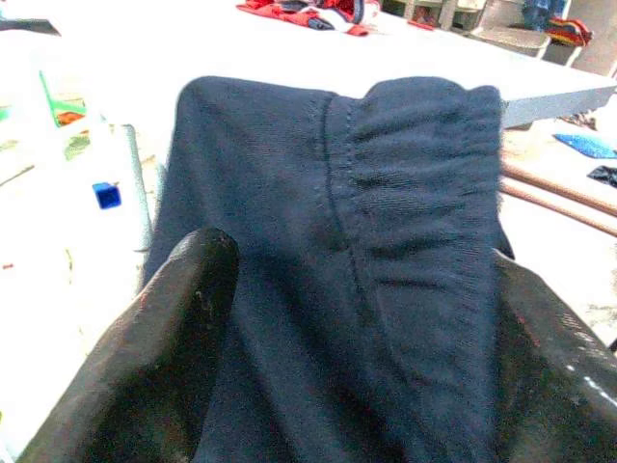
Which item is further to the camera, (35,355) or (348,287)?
(35,355)

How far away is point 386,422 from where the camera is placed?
3.39 inches

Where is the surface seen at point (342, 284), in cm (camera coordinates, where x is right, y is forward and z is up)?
(0.7, 8.7, -1.2)

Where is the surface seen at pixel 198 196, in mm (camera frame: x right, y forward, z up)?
(-32, 110, 10)

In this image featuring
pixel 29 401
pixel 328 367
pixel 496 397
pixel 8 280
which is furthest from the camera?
pixel 8 280

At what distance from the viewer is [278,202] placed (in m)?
0.096

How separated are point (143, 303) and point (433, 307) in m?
0.051

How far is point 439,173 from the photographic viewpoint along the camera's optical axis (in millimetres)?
75

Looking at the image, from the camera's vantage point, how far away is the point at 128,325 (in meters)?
0.061

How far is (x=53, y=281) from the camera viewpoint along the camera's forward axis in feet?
3.436

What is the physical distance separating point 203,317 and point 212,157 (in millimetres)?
51

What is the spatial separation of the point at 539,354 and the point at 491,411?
0.047 feet

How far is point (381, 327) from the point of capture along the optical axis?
0.265 ft

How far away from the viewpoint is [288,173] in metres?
0.093

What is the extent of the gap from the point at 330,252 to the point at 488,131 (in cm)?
4.0

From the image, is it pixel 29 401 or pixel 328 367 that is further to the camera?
pixel 29 401

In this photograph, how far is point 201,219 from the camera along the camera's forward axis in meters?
0.109

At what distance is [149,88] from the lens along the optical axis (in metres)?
0.365

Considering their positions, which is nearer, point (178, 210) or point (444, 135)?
point (444, 135)

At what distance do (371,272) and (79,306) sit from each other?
1.112 m

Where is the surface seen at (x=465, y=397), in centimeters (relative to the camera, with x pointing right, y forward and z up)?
(2.7, 6.9, -2.9)

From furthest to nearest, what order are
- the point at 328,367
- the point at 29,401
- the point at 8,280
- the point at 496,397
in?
the point at 8,280, the point at 29,401, the point at 328,367, the point at 496,397
